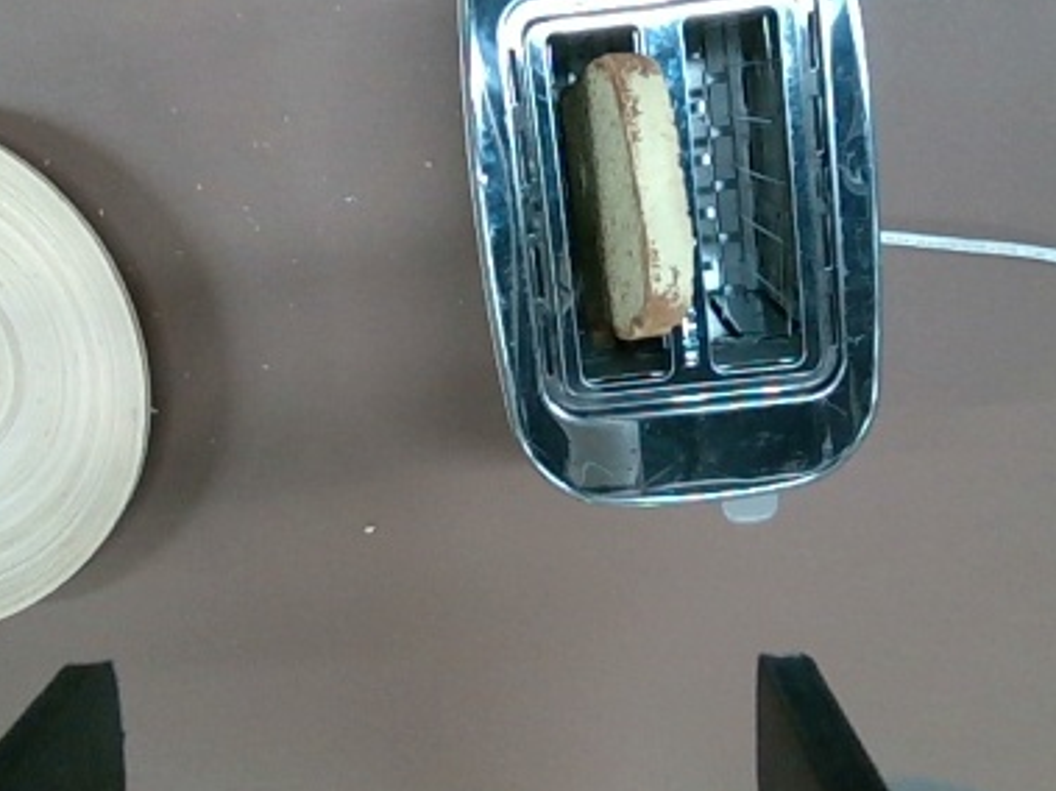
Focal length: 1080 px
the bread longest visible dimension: 106 mm.
